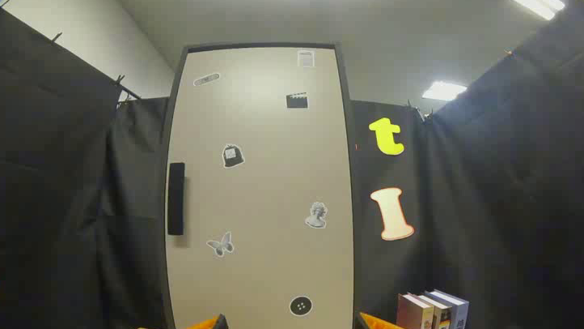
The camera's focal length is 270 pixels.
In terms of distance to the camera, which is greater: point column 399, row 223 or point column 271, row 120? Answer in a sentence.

As for point column 399, row 223 and point column 271, row 120, the farther away is point column 399, row 223.

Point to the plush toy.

I don't see a plush toy.

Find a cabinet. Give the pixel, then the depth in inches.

column 262, row 208, 18.1 inches

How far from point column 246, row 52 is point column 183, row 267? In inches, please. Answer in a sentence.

As the crow flies, point column 183, row 267 to point column 246, row 52 is 21.6 inches.

